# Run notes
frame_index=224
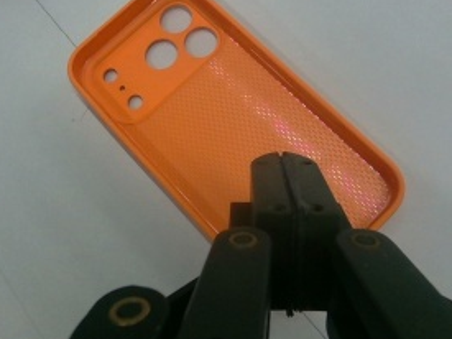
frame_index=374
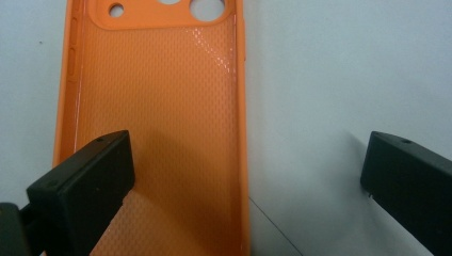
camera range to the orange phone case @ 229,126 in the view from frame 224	16.5 centimetres
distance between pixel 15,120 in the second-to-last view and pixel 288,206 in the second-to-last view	16.4 centimetres
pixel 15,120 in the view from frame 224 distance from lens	18.6 centimetres
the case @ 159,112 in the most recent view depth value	10.1 centimetres
